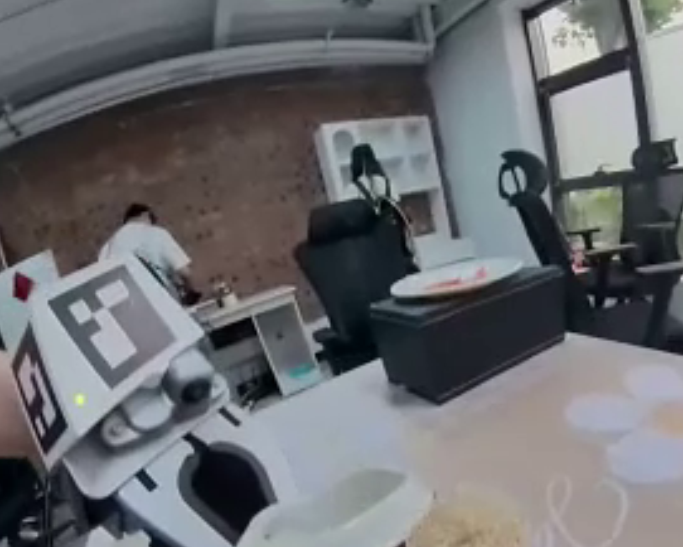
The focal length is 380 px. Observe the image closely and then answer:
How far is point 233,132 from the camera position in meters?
3.257

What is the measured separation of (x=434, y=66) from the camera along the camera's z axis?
358.7cm

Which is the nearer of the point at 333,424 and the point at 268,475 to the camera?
the point at 268,475

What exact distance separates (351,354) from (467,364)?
1416mm

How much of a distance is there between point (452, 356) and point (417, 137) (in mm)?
3516

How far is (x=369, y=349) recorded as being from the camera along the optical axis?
176.5 cm

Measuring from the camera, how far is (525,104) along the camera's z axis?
9.257 feet

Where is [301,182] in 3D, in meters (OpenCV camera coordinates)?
(-0.345, -0.756, 3.414)

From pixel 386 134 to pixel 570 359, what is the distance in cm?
337.3

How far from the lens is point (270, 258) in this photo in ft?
10.932

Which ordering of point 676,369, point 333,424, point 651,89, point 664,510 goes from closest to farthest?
point 664,510
point 676,369
point 333,424
point 651,89

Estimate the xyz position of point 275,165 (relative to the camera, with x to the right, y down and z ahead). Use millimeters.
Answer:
(-548, -887, 3357)

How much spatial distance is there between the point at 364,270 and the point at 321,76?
2350 mm

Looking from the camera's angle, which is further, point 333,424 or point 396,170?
point 396,170

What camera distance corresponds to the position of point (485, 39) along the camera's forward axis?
293.2 centimetres

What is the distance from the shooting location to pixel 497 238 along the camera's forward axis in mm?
3244

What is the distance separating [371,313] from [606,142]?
2925 mm

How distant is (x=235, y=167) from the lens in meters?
3.263

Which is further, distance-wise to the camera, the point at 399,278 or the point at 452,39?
the point at 452,39

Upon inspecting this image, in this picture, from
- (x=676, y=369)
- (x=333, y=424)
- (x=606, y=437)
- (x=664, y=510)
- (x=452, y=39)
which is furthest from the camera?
(x=452, y=39)

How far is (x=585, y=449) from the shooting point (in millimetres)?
212

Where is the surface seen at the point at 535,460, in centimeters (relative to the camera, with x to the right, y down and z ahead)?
(13.4, 13.1, 22.4)

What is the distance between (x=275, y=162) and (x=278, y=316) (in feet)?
4.211
